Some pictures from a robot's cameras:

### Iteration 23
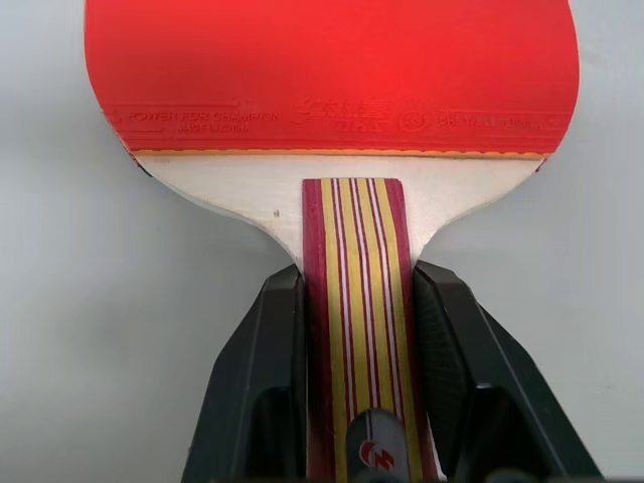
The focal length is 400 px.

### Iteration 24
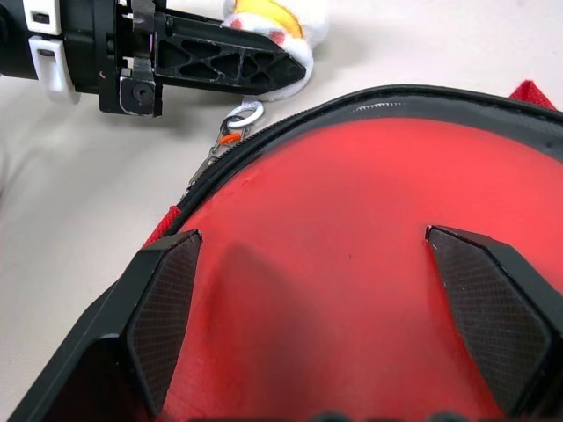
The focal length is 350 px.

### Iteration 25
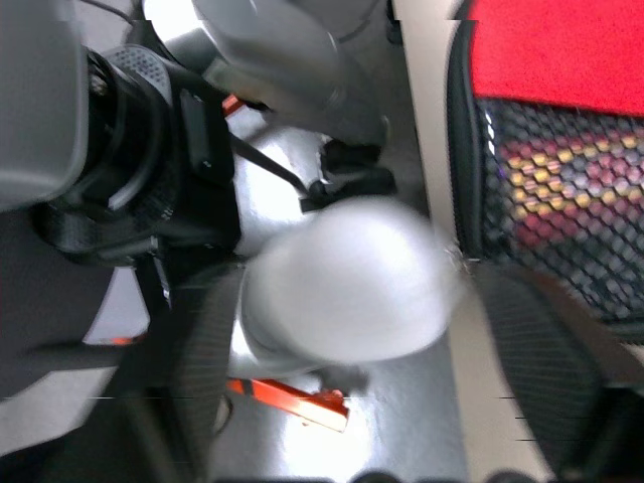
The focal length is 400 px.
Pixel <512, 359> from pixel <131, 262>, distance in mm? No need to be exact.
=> ~194 mm
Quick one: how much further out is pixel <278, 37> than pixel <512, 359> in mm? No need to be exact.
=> ~247 mm
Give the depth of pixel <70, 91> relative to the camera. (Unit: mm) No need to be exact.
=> ~134 mm
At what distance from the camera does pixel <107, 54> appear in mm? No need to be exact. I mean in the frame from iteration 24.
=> ~160 mm
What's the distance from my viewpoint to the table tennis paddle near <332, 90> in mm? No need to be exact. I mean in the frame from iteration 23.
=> ~104 mm
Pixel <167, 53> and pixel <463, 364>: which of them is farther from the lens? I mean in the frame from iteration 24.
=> pixel <167, 53>
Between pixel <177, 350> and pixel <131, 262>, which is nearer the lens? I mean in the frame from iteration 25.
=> pixel <177, 350>
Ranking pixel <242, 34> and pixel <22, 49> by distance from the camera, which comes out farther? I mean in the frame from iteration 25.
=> pixel <242, 34>
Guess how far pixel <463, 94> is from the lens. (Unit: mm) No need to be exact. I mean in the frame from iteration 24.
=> ~152 mm
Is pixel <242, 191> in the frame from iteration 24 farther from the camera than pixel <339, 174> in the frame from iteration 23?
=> yes
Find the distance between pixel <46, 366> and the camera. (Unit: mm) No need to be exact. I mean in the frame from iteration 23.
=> ~100 mm
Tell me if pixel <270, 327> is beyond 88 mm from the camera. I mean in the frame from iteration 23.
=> no
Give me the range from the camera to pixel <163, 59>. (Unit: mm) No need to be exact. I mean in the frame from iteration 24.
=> ~170 mm
